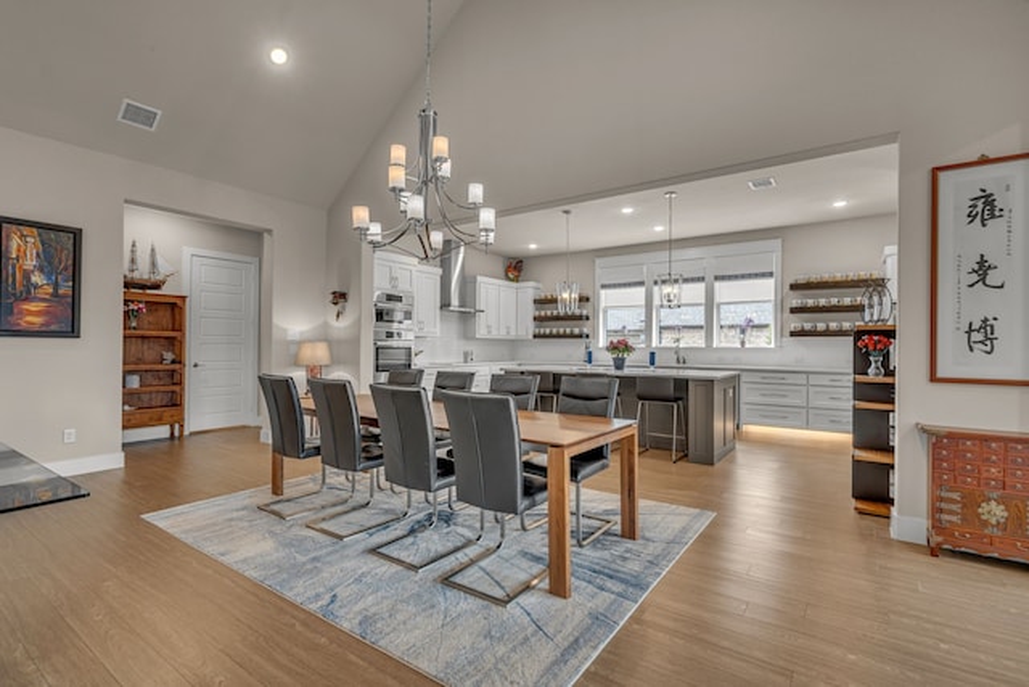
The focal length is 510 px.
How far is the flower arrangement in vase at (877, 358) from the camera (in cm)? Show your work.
Edges: (875, 333), (875, 377)
True size ≈ 30.1 cm
Apparent size = 377 - 333 = 44 px
Depth = focal length · true size / apparent size = 510 · 30.1 / 44 = 348.9 cm
